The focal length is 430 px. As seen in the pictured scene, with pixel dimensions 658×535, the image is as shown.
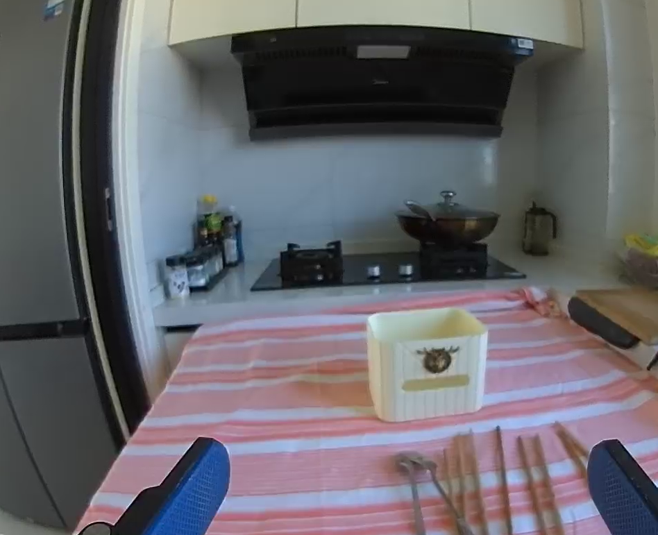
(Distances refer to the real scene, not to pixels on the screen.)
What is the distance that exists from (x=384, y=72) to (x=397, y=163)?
35.8 centimetres

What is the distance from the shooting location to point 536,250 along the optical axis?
1436 millimetres

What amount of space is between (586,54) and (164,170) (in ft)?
4.291

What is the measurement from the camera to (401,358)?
54.7cm

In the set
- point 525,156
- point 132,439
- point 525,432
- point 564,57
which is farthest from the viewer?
point 525,156

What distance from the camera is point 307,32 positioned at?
109.1 cm

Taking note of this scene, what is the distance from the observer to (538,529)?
32.8cm

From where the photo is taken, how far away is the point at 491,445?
0.485 metres

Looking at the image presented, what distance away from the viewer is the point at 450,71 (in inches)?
49.70

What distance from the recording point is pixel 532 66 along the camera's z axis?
136.5 centimetres

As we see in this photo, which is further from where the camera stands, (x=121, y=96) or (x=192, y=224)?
(x=192, y=224)

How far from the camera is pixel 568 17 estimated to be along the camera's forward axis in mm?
1035

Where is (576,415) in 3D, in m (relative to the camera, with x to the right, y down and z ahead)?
(0.354, 0.210, 0.518)

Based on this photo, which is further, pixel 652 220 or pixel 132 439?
pixel 652 220

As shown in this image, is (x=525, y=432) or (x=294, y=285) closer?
(x=525, y=432)

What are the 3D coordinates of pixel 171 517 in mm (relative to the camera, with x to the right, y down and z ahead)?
(-37, 52, 78)

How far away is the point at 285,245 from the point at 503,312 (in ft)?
2.839

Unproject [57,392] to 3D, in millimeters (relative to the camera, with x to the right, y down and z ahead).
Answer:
(-804, 320, 1023)

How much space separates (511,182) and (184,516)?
5.406 feet

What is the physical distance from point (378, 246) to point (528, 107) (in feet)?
2.647

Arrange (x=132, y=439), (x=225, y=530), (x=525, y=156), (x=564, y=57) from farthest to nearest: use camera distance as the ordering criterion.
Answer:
(x=525, y=156)
(x=564, y=57)
(x=132, y=439)
(x=225, y=530)

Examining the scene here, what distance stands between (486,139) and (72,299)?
1.456 m

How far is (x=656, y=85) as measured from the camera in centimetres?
93.8
